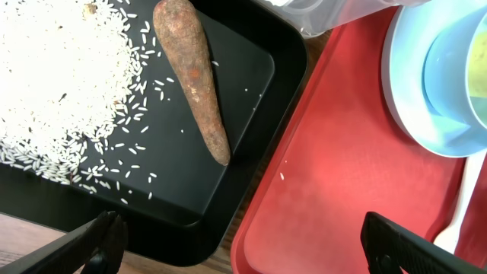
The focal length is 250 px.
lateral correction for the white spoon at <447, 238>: right
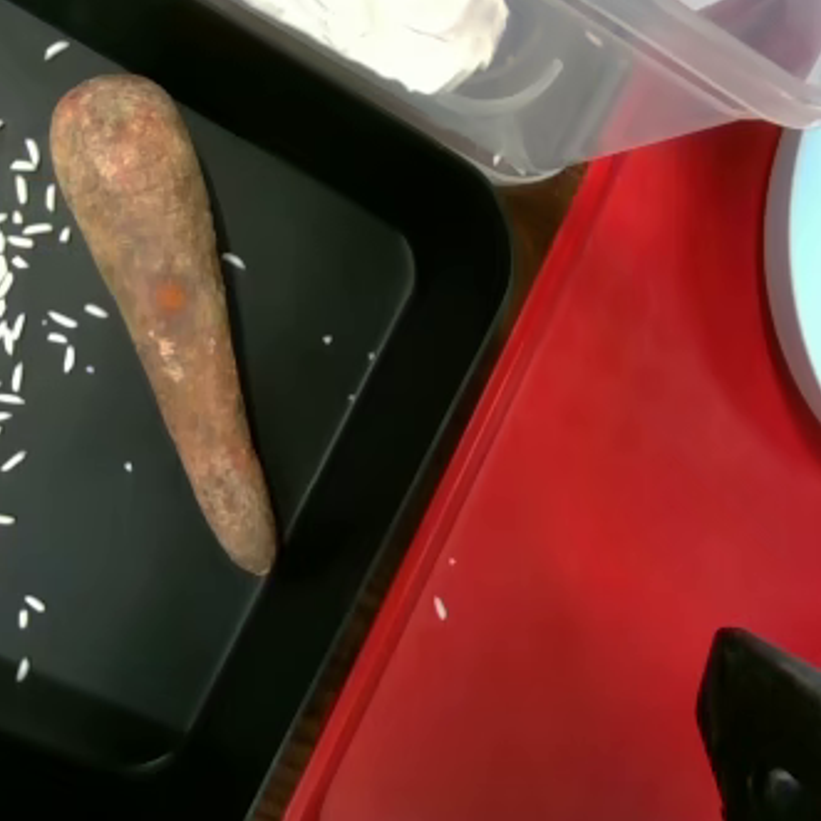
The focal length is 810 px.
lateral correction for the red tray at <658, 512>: right
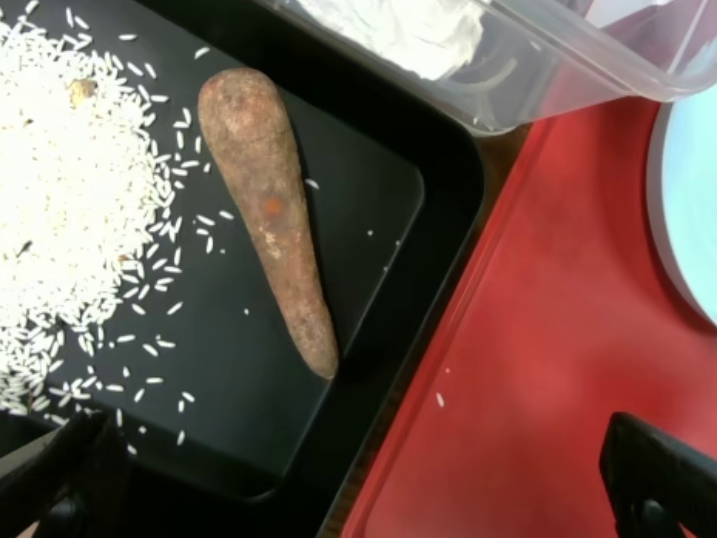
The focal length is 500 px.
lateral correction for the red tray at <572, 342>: right
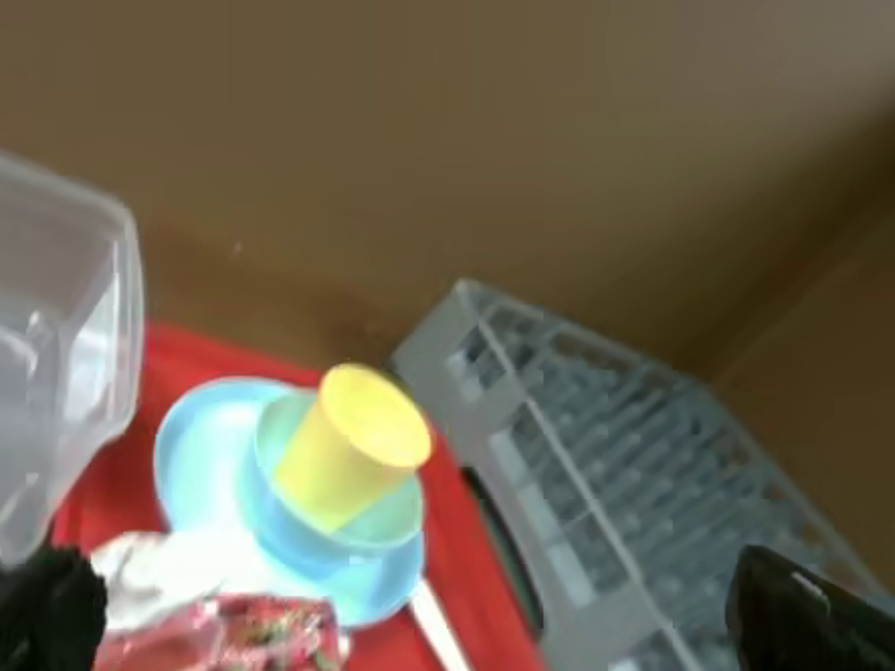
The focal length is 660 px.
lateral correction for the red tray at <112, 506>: left
